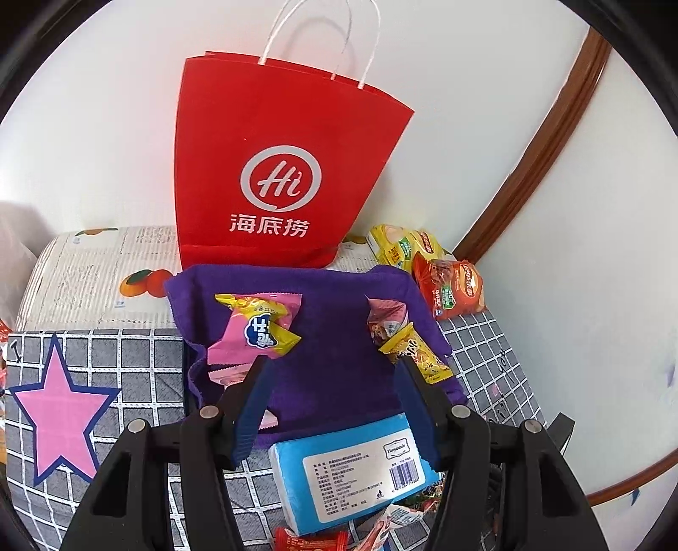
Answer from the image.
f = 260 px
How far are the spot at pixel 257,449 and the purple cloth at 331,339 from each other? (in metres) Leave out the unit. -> 0.164
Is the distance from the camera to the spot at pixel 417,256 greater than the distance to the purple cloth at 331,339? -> Yes.
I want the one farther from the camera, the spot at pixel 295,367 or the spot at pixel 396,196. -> spot at pixel 396,196
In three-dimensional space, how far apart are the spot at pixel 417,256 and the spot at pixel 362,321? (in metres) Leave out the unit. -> 0.164
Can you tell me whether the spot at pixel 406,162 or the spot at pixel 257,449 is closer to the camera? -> spot at pixel 257,449
